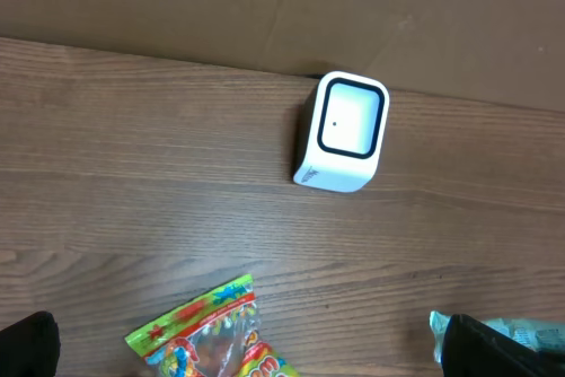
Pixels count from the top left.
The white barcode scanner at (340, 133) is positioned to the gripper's right.
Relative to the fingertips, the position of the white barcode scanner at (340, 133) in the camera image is higher.
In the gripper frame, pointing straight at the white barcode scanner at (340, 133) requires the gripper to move down.
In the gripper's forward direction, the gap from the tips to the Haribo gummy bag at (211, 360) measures 187mm.
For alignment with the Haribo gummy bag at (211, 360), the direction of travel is left.
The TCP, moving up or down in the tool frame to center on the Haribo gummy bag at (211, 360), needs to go 227mm down.
